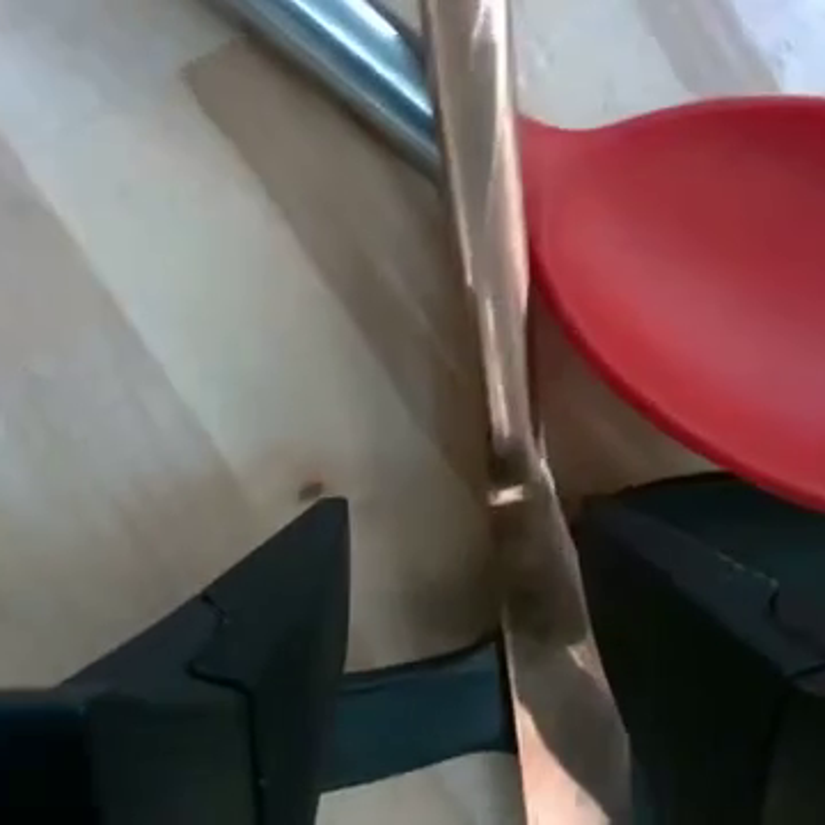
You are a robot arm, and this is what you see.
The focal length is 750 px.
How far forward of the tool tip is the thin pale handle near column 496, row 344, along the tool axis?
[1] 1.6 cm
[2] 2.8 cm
1
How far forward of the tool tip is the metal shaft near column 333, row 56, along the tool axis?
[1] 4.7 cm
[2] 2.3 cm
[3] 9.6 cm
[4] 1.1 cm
1
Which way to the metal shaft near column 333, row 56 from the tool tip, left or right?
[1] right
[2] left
2
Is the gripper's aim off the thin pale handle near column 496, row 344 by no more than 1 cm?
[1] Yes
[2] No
2
